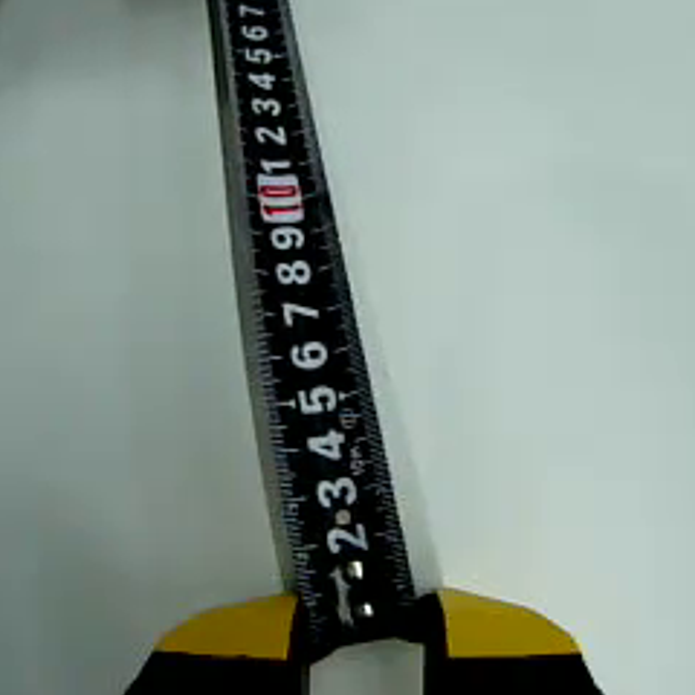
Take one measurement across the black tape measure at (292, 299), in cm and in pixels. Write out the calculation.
True size: about 2.2 cm
Edges: (245, 309), (347, 288)
Apparent size = sqrt((347 - 245)^2 + (309 - 288)^2) = 104 px
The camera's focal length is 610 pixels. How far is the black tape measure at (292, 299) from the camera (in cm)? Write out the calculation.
Depth = focal length * true size / apparent size = 610 * 2.2 / 104 = 12.9 cm
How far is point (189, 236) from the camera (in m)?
0.15
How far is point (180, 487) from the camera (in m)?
0.13
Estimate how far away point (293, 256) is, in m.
0.14
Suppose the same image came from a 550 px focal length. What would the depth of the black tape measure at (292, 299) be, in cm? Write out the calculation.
Depth = focal length * true size / apparent size = 550 * 2.2 / 104 = 11.6 cm
